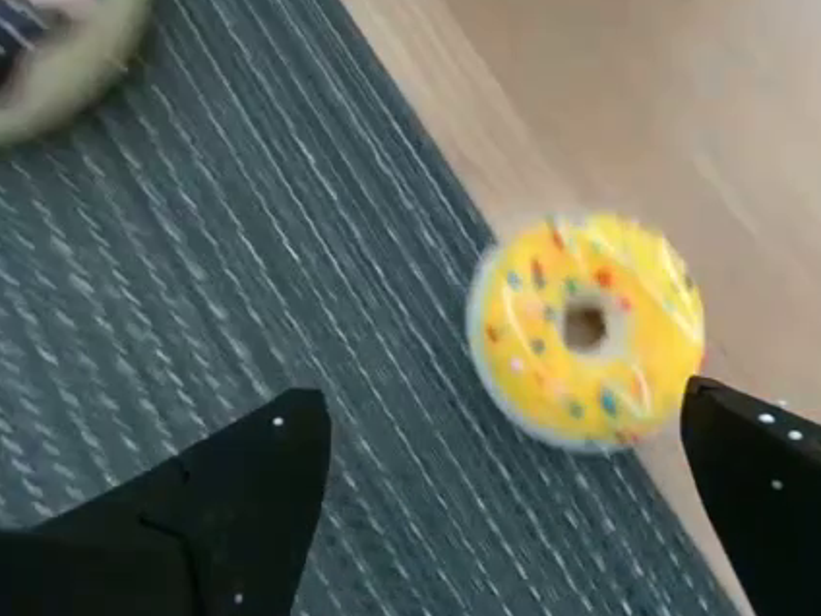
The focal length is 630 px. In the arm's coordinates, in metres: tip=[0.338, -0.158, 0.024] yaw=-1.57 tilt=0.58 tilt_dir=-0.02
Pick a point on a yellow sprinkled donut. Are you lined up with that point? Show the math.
Yellow sprinkled donut: at (585, 328)
Going straight down, the gripper lands at: (502, 408)
Error right in the picture ≈ 0.017 m
Error up in the picture ≈ 0.015 m
Picture right, in the arm's axes = (cos(yaw), sin(yaw)) = (cos(-1.57), sin(-1.57)) = (0.001, -1.000)
Picture up, in the arm's axes = (-sin(yaw), cos(yaw)) = (1.000, 0.001)
Move = error right · picture right + error up · picture up = 0.017 · (0.001, -1.000) + 0.015 · (1.000, 0.001) = (0.015, -0.017) m
Target = tip + move = (0.338, -0.158) + (0.015, -0.017) = (0.353, -0.175) m
Distance to move = √(0.015² + (-0.017)²) = 0.023 m
Lined up (within 0.02 m)? 0.023 ≥ 0.02, so no
